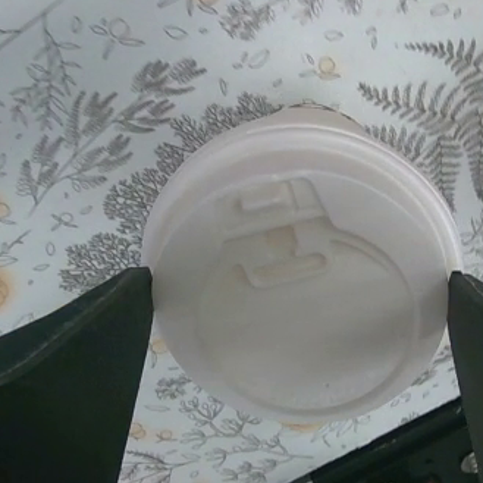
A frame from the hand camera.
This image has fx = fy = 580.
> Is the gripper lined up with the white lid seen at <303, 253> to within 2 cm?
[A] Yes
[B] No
A
